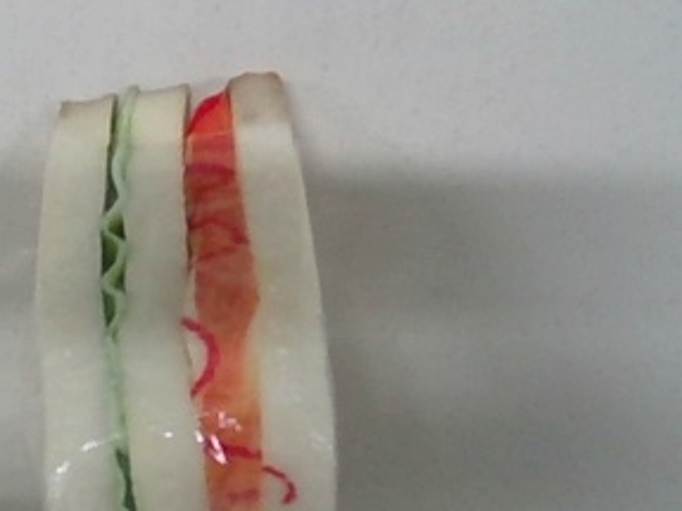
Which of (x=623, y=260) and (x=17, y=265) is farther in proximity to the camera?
(x=623, y=260)

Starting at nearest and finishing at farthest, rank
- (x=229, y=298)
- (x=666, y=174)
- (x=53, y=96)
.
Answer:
1. (x=229, y=298)
2. (x=53, y=96)
3. (x=666, y=174)

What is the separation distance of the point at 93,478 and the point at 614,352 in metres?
0.134

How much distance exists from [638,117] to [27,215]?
13.2cm

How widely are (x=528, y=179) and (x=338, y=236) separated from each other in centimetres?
4.3

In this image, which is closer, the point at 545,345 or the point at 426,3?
the point at 426,3

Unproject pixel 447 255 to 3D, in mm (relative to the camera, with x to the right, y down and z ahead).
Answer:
(23, 0, 209)

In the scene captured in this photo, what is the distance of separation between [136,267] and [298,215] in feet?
0.093

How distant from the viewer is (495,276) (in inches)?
8.33

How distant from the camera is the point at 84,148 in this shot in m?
0.171

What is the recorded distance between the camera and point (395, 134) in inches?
7.89

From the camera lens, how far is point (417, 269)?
0.683 ft

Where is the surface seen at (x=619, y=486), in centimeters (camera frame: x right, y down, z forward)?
(6.7, 5.6, 23.0)

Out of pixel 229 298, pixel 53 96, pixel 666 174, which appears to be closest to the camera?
pixel 229 298

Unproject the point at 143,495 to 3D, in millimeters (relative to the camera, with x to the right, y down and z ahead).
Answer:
(-29, 35, 130)

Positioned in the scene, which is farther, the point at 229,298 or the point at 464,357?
the point at 464,357

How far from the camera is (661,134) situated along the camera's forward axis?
21.0cm

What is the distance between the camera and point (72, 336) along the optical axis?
14.4 cm

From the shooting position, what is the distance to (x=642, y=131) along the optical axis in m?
0.209

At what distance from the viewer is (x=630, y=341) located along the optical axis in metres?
0.221

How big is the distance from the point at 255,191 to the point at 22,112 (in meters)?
0.060

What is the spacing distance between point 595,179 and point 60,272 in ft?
0.389

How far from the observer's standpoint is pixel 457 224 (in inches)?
8.16
